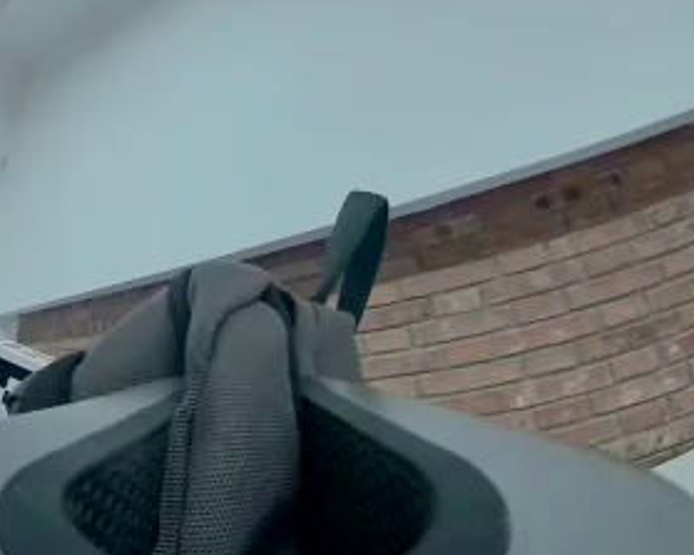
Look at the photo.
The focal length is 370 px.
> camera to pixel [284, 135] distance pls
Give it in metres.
About 1.00 m
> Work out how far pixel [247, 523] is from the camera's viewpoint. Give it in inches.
About 3 in
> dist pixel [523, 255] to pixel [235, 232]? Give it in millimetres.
About 749 mm
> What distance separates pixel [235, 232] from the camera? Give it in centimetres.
About 102 cm
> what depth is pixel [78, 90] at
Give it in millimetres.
About 1425 mm
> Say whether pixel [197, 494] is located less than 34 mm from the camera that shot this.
No
